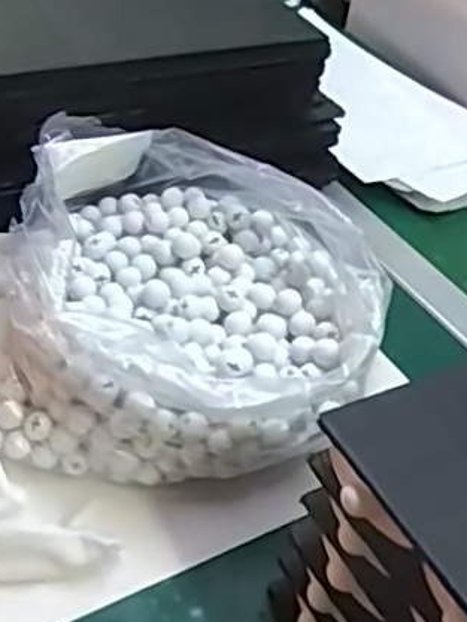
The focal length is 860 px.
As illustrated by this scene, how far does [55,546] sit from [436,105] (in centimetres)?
63.5

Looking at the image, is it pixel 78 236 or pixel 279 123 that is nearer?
pixel 78 236

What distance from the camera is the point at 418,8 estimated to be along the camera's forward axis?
1016 mm

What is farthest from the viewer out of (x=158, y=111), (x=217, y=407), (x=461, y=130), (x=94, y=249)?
(x=461, y=130)

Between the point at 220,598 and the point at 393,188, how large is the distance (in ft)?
1.392

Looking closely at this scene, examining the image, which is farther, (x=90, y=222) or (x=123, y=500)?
(x=90, y=222)

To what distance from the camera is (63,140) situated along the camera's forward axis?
53.5cm

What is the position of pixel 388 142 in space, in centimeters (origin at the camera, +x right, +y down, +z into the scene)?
(14.7, -16.1, 82.0)

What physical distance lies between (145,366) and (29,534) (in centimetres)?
10.6

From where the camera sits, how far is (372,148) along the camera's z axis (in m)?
0.795

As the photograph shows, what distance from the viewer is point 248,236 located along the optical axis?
23.23 inches

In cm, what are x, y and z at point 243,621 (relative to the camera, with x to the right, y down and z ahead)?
(0.5, 16.1, 45.4)

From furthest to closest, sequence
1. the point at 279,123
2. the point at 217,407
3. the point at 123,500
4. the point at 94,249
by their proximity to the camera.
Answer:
the point at 279,123
the point at 94,249
the point at 123,500
the point at 217,407

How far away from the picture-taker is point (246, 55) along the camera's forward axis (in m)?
0.645

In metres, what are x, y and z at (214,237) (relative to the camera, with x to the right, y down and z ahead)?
(-0.013, -0.049, 0.571)

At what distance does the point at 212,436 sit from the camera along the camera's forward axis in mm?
458

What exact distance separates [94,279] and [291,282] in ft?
0.433

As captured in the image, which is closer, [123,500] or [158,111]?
[123,500]

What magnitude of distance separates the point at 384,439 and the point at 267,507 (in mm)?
147

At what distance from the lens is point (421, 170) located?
78.3 cm

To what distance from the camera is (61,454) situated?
48.1cm

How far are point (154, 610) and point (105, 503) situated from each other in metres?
0.065

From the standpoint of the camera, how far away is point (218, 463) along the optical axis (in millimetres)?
470
